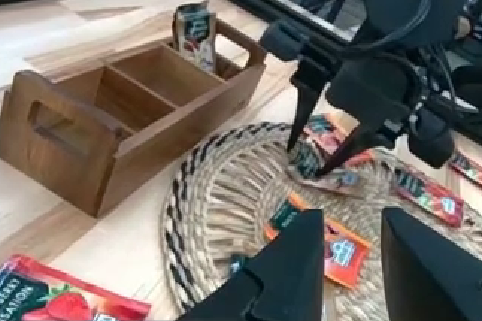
The sideways correction needed to align the end effector with the wooden tray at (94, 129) is 131 mm to the left.
In this image, the depth of the wooden tray is roughly 266 mm.
